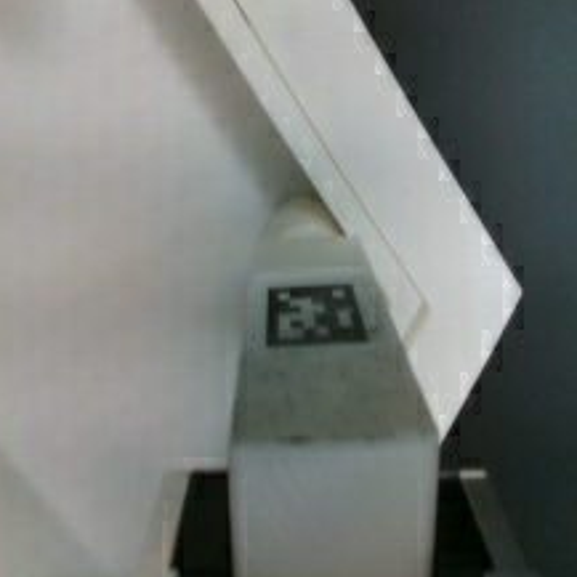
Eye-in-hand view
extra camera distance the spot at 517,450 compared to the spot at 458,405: 33 millimetres
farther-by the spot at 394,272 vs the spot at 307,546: 64 millimetres
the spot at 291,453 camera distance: 61 millimetres
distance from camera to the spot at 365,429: 63 millimetres
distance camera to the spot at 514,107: 147 millimetres
